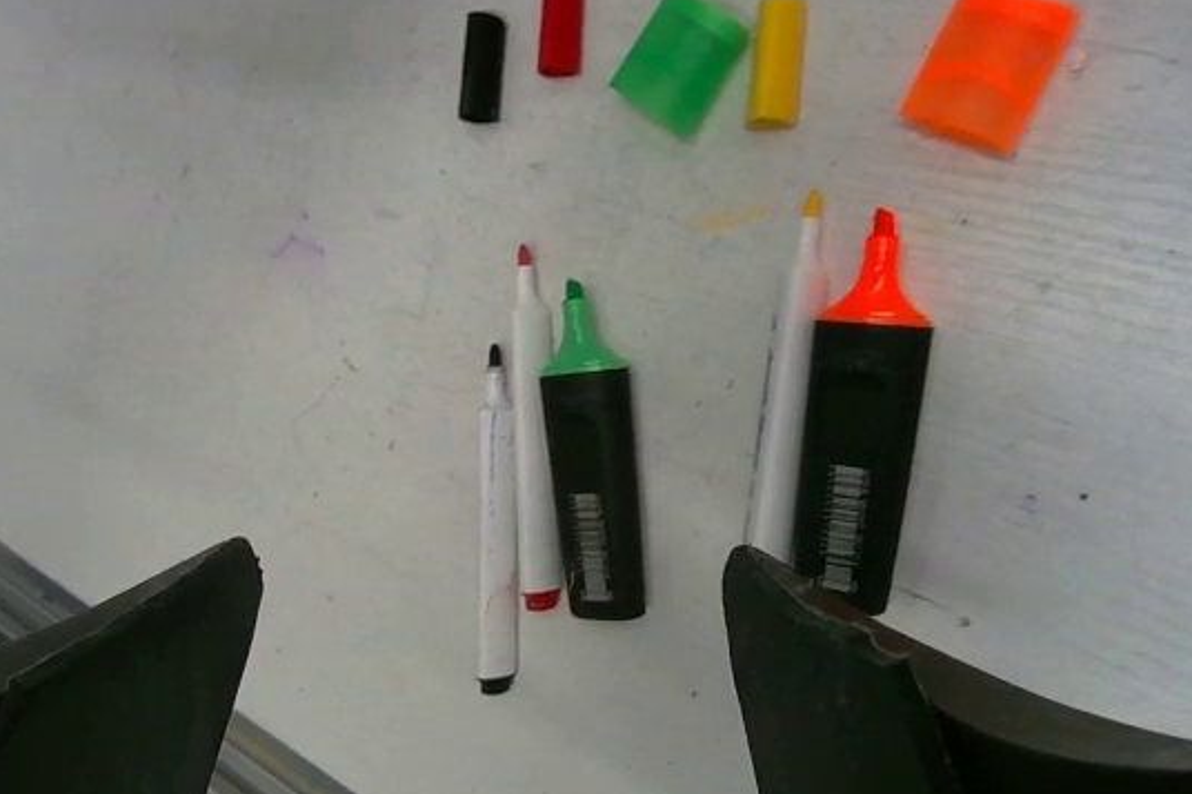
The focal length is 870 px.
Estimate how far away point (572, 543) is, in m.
0.26
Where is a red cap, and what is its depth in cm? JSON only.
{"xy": [561, 18], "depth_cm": 24.9}
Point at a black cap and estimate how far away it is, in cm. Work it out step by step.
Position in the image: (483, 65)
Edges: (478, 120), (487, 14)
Span in pixels = √((487 − 478)² + (120 − 14)²) = 106 px
True span ≈ 3.1 cm
Depth = focal length × true span ÷ span in pixels = 870 × 3.1 ÷ 106 = 25.4 cm
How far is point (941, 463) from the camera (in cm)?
21.7
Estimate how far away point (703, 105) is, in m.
0.23
